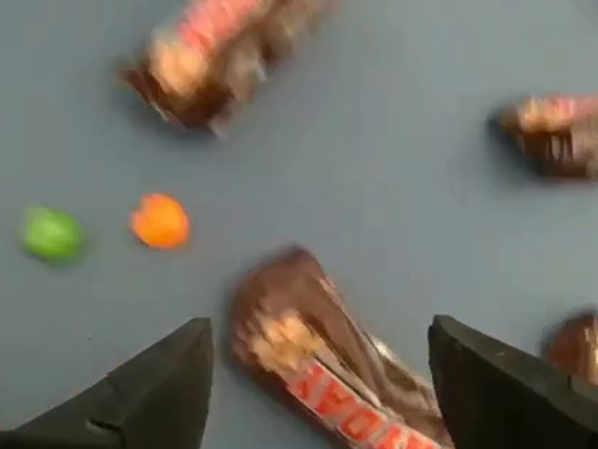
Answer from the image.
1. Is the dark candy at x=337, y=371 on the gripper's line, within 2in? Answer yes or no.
yes
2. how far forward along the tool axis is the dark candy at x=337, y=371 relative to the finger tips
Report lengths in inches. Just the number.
0.6
